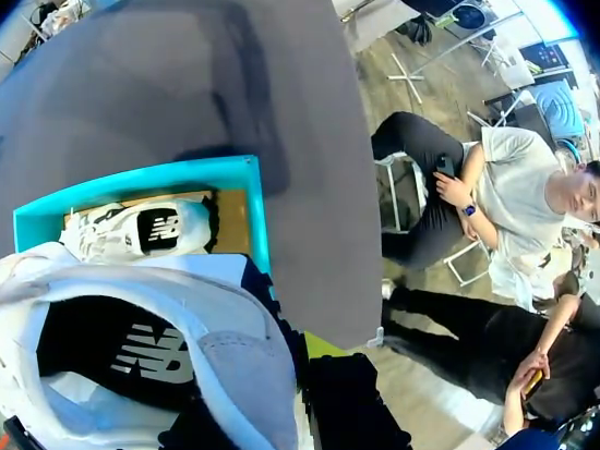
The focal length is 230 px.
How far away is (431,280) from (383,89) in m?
1.40

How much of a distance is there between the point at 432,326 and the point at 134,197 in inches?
75.98

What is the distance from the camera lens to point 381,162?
127.1cm

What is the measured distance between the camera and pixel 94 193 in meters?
0.20

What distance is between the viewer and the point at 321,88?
0.39m

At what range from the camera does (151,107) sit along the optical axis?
1.005 ft

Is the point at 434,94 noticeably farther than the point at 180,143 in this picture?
Yes

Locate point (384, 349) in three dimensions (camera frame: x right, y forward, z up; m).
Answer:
(0.605, 1.362, -0.848)

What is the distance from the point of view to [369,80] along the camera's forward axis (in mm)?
1321

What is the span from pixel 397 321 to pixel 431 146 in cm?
113.7

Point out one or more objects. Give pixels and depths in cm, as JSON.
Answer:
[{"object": "teal shoebox", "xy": [255, 196], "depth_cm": 21.9}]

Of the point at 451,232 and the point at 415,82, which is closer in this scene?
the point at 451,232

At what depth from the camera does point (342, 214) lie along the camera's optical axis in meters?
0.40

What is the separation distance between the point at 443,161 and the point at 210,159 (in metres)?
0.83

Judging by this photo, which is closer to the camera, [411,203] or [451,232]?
[451,232]

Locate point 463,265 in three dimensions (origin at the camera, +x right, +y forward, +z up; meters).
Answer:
(1.377, 1.565, -0.301)

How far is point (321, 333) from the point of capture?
39.4 cm

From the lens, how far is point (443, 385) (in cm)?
160.4
